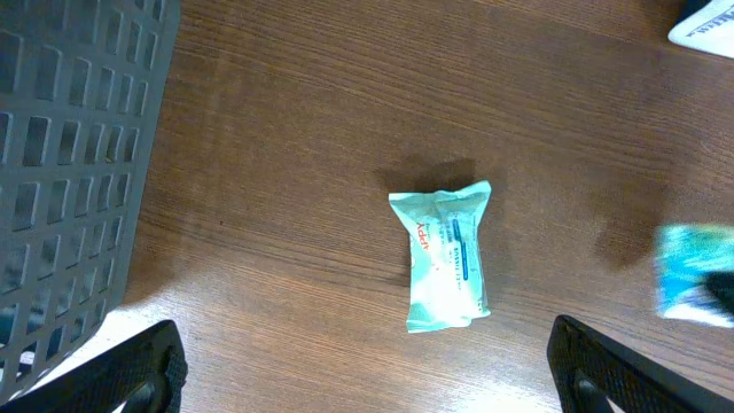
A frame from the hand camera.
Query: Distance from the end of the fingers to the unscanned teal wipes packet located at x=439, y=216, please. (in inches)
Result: 8.8 inches in a straight line.
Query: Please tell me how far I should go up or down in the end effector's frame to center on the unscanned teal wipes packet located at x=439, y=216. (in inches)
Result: It's 2.8 inches down.
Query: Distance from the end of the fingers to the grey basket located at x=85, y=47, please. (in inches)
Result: 9.7 inches in a straight line.
